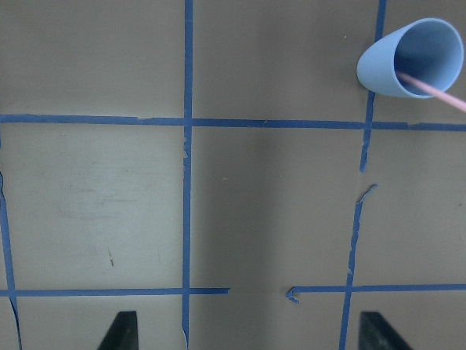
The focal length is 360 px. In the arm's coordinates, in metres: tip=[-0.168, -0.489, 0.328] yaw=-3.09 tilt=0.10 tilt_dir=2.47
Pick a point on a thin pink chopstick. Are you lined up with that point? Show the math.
Thin pink chopstick: at (437, 93)
Going straight down, the gripper lands at: (209, 188)
Gap right in the picture ≈ 0.238 m
Gap up in the picture ≈ 0.112 m
Picture right, in the arm's axes = (cos(yaw), sin(yaw)) = (cos(-3.09), sin(-3.09)) = (-0.999, -0.052)
Picture up, in the arm's axes = (-sin(yaw), cos(yaw)) = (0.052, -0.999)
Move = gap right * picture right + gap up * picture up = 0.238 * (-0.999, -0.052) + 0.112 * (0.052, -0.999) = (-0.232, -0.124) m
Target = tip + move = (-0.168, -0.489) + (-0.232, -0.124) = (-0.400, -0.613) m
Distance to move = sqrt((-0.232)^2 + (-0.124)^2) = 0.263 m
Lined up (within 0.02 m)? 0.263 >= 0.02, so no
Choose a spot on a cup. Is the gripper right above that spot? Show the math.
Cup: at (424, 50)
Going straight down, the gripper lands at: (209, 188)
Gap right in the picture ≈ 0.250 m
Gap up in the picture ≈ 0.163 m
Picture right, in the arm's axes = (cos(yaw), sin(yaw)) = (cos(-3.09), sin(-3.09)) = (-0.999, -0.052)
Picture up, in the arm's axes = (-sin(yaw), cos(yaw)) = (0.052, -0.999)
Move = gap right * picture right + gap up * picture up = 0.250 * (-0.999, -0.052) + 0.163 * (0.052, -0.999) = (-0.241, -0.176) m
Target = tip + move = (-0.168, -0.489) + (-0.241, -0.176) = (-0.409, -0.665) m
Distance to move = sqrt((-0.241)^2 + (-0.176)^2) = 0.298 m
Lined up (within 0.02 m)? 0.298 >= 0.02, so no
